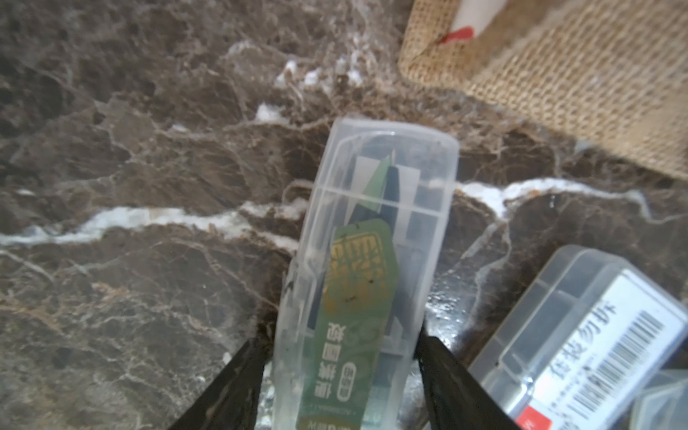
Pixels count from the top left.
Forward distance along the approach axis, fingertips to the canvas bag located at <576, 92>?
1.0 cm
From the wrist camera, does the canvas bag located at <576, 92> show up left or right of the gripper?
right
